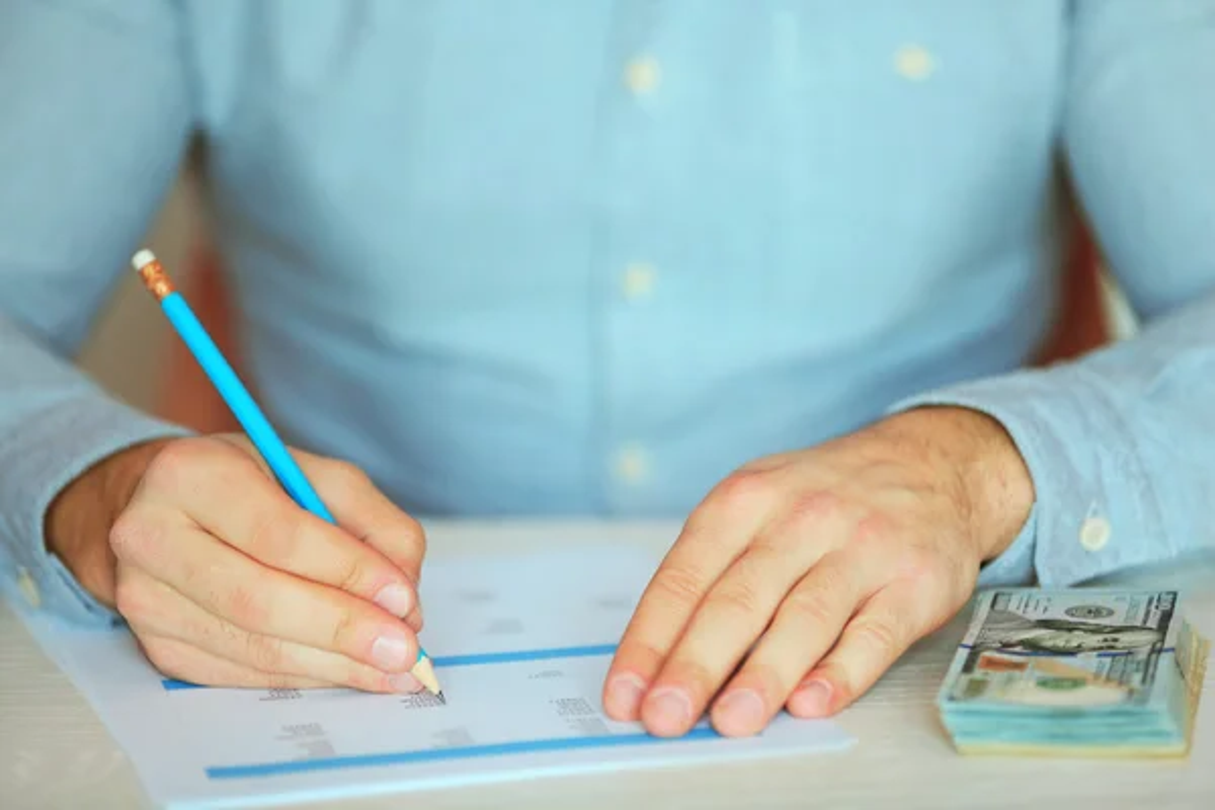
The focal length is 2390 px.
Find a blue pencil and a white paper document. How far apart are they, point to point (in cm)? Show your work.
Blue pencil: pixel (246, 410), depth ≈ 83.6 cm
White paper document: pixel (416, 744), depth ≈ 76.7 cm
Difference in the image plane ≈ 12.5 cm
Depth difference = 83.6 - 76.7 = 6.9 cm
Straight-line distance = √(difference in the image plane² + depth difference²) = √(12.5² + 6.9²) = 14.3 cm
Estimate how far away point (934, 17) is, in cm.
112.9
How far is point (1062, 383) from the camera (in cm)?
96.5
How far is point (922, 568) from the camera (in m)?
0.846
